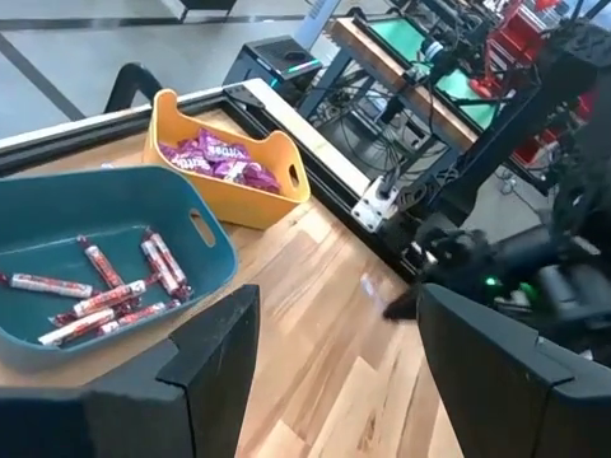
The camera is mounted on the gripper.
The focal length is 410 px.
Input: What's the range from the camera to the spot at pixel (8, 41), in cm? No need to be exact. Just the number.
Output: 176
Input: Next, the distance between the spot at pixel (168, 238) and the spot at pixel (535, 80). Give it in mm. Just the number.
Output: 501
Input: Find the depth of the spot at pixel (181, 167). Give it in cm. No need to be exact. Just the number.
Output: 49
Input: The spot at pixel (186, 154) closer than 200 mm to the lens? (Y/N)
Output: N
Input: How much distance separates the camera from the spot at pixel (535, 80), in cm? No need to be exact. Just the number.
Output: 53
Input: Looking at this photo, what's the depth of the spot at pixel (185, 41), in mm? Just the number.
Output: 2661
